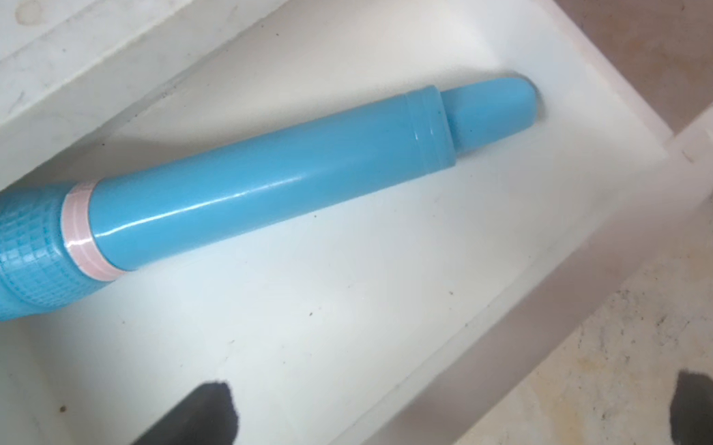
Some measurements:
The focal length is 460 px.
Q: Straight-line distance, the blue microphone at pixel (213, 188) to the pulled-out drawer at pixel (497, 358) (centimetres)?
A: 11.6
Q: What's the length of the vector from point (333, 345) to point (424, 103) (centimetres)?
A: 9.4
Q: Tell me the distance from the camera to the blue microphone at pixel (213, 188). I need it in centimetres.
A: 18.2
